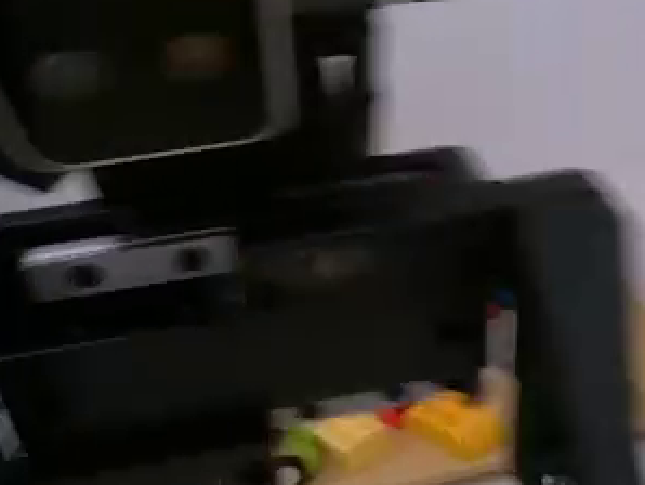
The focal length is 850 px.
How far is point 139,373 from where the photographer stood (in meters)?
0.168

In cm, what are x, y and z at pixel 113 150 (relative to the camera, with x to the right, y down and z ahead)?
(-3.1, -1.4, 13.0)

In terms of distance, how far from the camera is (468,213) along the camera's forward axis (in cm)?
15.0

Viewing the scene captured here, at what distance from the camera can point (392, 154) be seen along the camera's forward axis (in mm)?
169

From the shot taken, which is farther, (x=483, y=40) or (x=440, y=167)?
(x=483, y=40)

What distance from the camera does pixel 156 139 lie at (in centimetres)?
12.9

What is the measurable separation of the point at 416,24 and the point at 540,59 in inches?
4.84

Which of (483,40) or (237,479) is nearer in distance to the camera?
(237,479)

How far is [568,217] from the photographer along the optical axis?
145 millimetres

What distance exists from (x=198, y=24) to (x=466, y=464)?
440 mm

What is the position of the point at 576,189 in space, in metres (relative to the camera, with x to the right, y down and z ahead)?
(0.046, -0.009, 0.149)

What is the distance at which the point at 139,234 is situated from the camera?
0.158 metres

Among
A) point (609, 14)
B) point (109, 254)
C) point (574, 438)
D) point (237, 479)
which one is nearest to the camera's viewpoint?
point (574, 438)

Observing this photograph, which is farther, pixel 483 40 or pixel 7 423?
pixel 483 40

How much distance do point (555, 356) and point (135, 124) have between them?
73 mm

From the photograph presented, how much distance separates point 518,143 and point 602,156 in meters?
0.088

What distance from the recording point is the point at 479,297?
0.164m

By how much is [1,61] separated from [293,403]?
0.092 metres

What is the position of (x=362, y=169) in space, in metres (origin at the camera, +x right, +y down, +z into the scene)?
(0.008, -0.014, 0.165)

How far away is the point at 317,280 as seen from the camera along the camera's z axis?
0.156 meters

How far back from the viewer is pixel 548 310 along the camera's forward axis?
0.135m

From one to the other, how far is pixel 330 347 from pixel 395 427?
1.338 ft

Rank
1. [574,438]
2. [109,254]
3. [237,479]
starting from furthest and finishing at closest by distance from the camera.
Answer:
[237,479] → [109,254] → [574,438]
